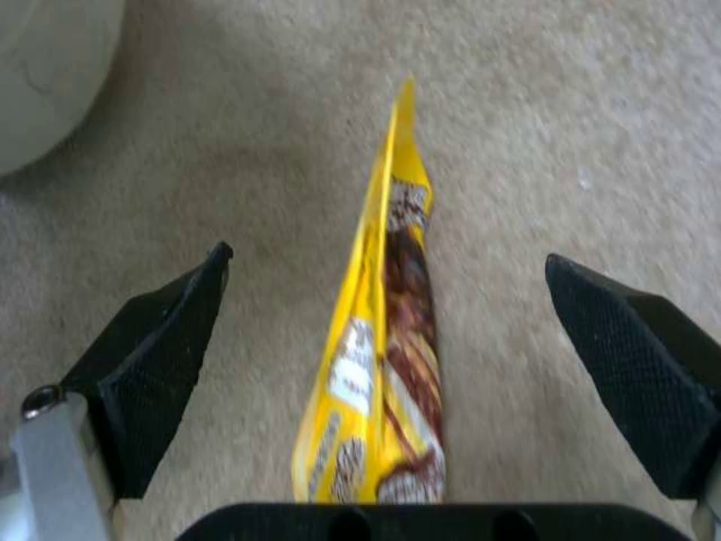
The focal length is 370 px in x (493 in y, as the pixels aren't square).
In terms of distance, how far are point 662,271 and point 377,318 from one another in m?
0.137

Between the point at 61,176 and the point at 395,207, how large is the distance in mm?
204

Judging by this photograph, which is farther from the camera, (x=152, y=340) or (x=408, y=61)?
(x=408, y=61)

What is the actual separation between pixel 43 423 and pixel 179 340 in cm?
3.0

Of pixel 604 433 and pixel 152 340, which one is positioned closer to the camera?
pixel 152 340

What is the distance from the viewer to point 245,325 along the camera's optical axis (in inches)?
7.02

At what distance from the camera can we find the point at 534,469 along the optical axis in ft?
0.498

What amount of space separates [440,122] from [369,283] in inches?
3.37

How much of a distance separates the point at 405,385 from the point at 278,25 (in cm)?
19.9

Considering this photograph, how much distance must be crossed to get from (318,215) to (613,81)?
181mm

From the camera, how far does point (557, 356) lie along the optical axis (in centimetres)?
16.4

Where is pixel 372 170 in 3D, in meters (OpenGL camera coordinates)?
(0.006, 0.041, -0.202)

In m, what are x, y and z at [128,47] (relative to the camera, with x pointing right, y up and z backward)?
(-0.163, 0.117, -0.253)

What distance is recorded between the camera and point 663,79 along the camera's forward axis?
20.8cm

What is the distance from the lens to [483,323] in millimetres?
170

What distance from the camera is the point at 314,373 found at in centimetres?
17.1

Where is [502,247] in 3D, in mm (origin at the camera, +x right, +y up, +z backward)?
(70, 9, -181)

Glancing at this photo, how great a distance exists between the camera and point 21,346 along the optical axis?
0.186 meters

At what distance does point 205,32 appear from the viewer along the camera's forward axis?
0.251 m

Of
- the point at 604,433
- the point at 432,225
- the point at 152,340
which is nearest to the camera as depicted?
the point at 152,340

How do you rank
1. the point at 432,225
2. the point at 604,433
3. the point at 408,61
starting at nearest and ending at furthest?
1. the point at 604,433
2. the point at 432,225
3. the point at 408,61

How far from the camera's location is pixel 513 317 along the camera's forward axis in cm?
16.9

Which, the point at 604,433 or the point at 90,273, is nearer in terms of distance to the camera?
the point at 604,433
